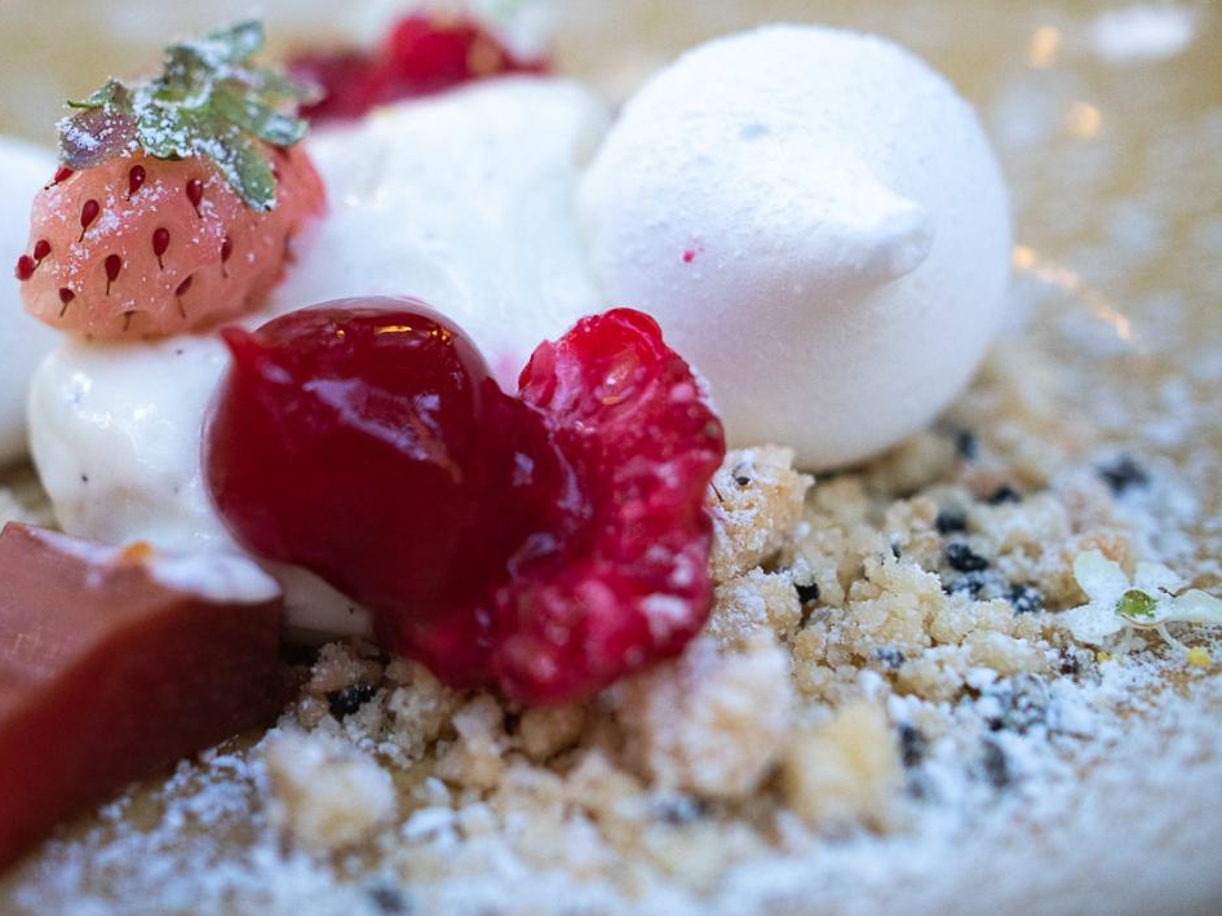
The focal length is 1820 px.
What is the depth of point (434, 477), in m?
0.121
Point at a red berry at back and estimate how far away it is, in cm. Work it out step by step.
Position in the image: (407, 66)
Endpoints: (299, 76), (543, 60)
Apparent span = √((543 - 299)² + (76 - 60)²) = 245 px
True span ≈ 2.4 cm
Depth = focal length × true span / apparent span = 1820 × 2.4 / 245 = 17.8 cm
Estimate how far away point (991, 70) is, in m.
0.203
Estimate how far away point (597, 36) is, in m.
0.222
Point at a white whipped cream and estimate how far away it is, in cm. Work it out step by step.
Position in the image: (376, 238)
Endpoints: (58, 521), (603, 109)
Apparent span = √((603 - 58)² + (521 - 109)²) = 683 px
True span ≈ 5.3 cm
Depth = focal length × true span / apparent span = 1820 × 5.3 / 683 = 14.1 cm
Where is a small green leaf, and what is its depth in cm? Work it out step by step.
Position in the image: (199, 110)
Endpoints: (63, 127), (318, 97)
Apparent span = √((318 - 63)² + (127 - 97)²) = 257 px
True span ≈ 1.9 cm
Depth = focal length × true span / apparent span = 1820 × 1.9 / 257 = 13.5 cm
